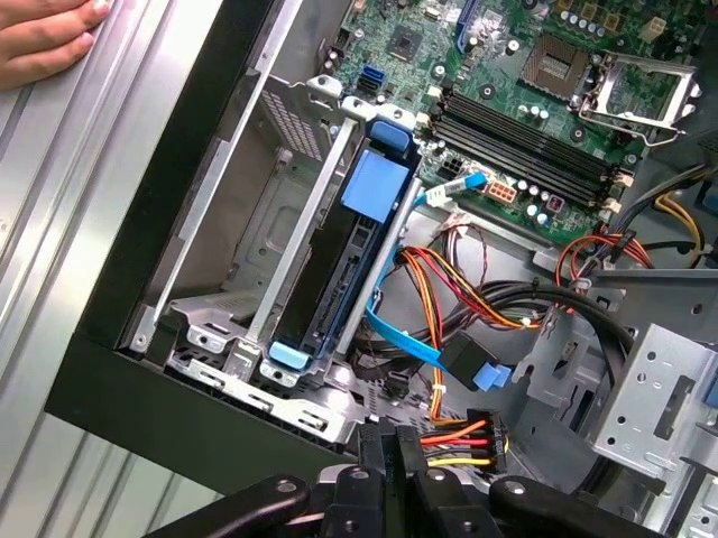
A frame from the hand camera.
The camera is separated from pixel 301,331 by 7.7 inches.
The estimated depth of pixel 94,77 from the camera is 13.8 inches.
Seen from the camera, pixel 233,272 lies at a depth of 13.6 inches.
The depth at pixel 640,307 is 10.0 inches.
The range from the camera to pixel 51,466 is 14.0 inches.
